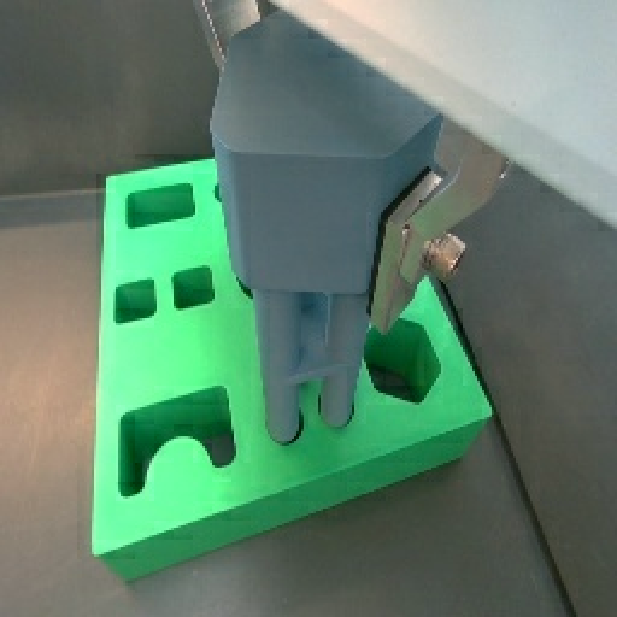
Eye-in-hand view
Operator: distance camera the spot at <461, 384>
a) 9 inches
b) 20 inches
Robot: a)
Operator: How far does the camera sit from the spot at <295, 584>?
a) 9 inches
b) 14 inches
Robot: a)
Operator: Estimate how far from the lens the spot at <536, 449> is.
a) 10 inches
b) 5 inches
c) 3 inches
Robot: a)
